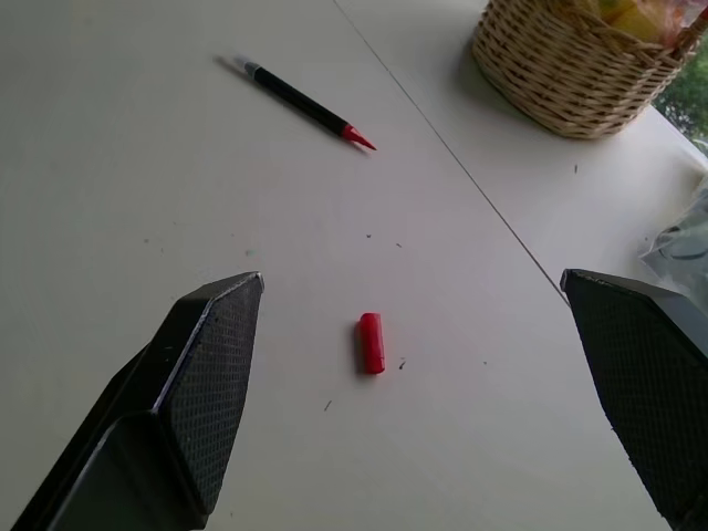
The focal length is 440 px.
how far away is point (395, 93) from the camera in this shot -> 16 in, roughly.
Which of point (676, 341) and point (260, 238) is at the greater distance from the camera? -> Point (260, 238).
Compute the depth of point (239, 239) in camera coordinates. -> Point (239, 239) sits about 10 in away.
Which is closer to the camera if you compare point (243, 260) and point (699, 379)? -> Point (699, 379), by the look of it.
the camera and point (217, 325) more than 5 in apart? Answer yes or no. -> no
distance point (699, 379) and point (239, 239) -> Roughly 9 in.
